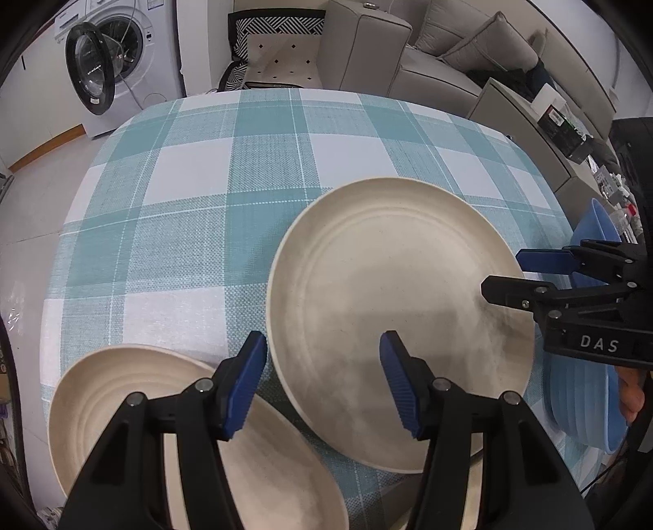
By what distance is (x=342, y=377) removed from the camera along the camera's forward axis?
0.436 ft

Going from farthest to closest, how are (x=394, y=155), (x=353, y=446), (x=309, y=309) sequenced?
(x=394, y=155)
(x=309, y=309)
(x=353, y=446)

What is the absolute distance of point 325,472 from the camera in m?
0.090

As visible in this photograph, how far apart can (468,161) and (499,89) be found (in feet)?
1.844

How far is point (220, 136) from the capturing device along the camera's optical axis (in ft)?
0.666

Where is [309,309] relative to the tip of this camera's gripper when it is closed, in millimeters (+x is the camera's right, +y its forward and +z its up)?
(-9, 14, 12)

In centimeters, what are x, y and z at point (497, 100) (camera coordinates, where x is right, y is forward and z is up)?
(51.3, 47.7, 50.8)

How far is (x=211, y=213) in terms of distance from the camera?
0.167m

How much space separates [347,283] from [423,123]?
0.852ft

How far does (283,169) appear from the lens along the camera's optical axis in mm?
195

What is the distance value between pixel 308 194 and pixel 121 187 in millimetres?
177

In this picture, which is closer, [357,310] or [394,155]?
[357,310]

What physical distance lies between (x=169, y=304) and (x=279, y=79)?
1.443 metres

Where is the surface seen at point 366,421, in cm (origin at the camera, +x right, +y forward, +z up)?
(2.4, 12.3, -8.5)

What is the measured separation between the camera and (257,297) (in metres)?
0.149

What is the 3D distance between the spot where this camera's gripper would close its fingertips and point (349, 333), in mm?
21

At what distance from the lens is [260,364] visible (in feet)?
0.338

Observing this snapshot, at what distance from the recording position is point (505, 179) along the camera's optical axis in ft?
0.858

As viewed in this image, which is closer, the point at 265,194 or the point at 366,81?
the point at 265,194

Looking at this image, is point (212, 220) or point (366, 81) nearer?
point (212, 220)

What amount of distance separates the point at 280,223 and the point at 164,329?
0.350ft

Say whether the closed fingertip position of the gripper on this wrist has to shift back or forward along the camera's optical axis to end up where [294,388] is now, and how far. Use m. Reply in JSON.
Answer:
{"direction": "back", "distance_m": 0.019}

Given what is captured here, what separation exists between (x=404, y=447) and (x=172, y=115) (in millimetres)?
375

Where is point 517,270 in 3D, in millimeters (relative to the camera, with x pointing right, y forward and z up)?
(157, 160, 0)

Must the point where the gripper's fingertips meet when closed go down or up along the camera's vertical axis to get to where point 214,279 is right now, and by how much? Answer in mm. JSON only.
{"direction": "up", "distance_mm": 29}

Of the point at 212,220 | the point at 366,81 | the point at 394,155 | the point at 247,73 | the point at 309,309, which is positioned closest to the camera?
the point at 309,309

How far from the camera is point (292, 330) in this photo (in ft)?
0.437
